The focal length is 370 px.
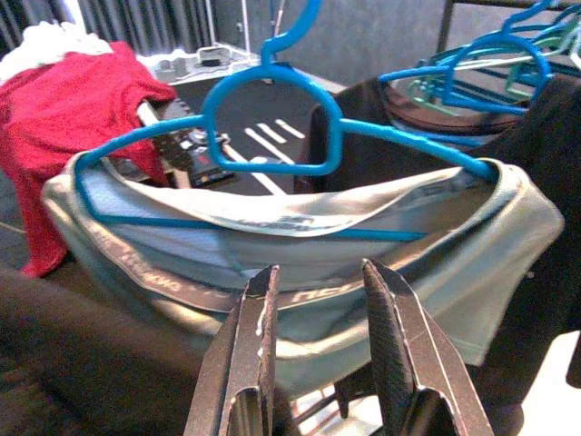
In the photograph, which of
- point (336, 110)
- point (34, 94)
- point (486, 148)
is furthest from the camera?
point (34, 94)

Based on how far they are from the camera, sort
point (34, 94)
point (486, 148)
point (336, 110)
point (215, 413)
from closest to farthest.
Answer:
point (215, 413)
point (336, 110)
point (486, 148)
point (34, 94)

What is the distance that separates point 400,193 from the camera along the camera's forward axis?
22.9cm

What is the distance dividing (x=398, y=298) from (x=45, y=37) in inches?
58.49

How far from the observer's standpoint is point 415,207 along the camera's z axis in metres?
0.231

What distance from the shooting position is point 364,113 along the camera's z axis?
1.170ft

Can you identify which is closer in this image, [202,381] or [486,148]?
[202,381]

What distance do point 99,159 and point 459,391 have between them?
0.254m

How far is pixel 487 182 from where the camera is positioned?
0.220 m

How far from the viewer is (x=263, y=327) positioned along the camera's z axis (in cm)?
8.0

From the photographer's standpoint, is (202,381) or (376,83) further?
(376,83)

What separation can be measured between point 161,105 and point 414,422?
3.820 ft

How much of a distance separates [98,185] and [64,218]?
35mm

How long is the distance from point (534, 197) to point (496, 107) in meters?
0.148

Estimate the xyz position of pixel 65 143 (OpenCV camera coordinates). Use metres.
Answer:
(-0.572, -0.189, 0.920)

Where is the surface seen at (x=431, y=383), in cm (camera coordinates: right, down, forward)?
(2.5, 3.0, 6.7)

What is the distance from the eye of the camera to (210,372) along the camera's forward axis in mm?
72

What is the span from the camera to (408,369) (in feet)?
0.230

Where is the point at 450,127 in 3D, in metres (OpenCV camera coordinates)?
(0.144, -0.082, 0.333)

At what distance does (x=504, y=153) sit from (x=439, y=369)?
11.41 inches

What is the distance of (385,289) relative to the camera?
0.090 meters

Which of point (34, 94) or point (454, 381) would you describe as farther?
point (34, 94)

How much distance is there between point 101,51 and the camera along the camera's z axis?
118.8cm
